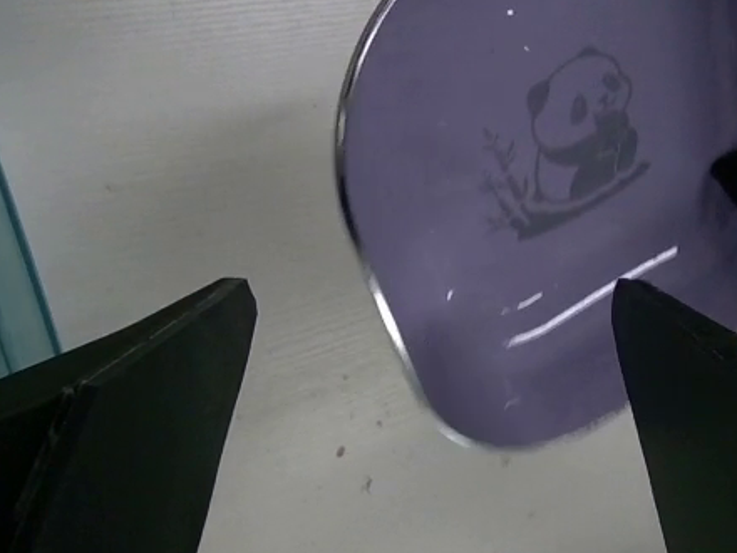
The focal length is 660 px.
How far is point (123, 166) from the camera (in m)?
0.274
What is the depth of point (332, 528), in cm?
34.4
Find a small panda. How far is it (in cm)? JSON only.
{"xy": [582, 133], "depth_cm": 19.1}
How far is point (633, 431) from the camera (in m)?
0.445
